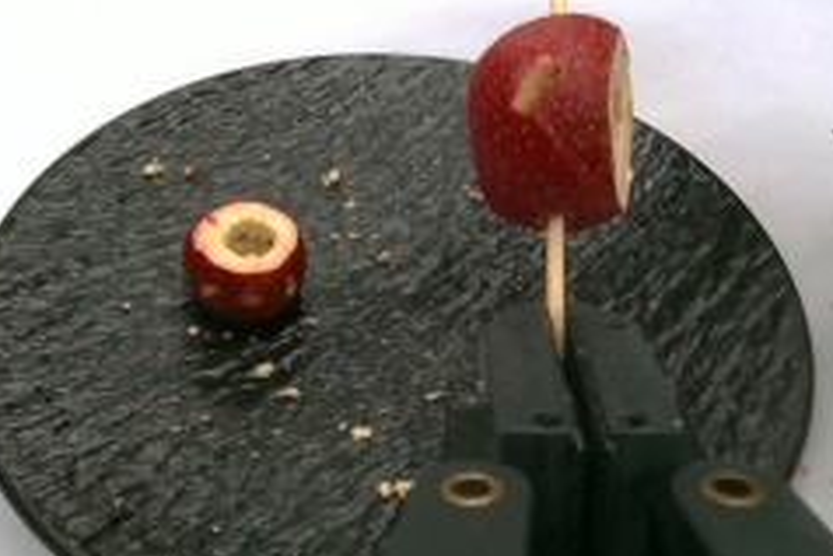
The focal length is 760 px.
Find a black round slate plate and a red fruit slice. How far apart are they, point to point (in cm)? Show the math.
Black round slate plate: pixel (187, 477), depth ≈ 15.7 cm
Red fruit slice: pixel (547, 85), depth ≈ 8.7 cm
Gap in the image plane ≈ 9.0 cm
Depth gap = 15.7 - 8.7 = 7.0 cm
Distance = sqrt(gap in the image plane^2 + depth gap^2) = sqrt(9.0^2 + 7.0^2) = 11.4 cm
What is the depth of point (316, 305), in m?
0.20
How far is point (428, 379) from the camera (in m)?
0.19
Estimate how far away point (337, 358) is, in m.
0.19
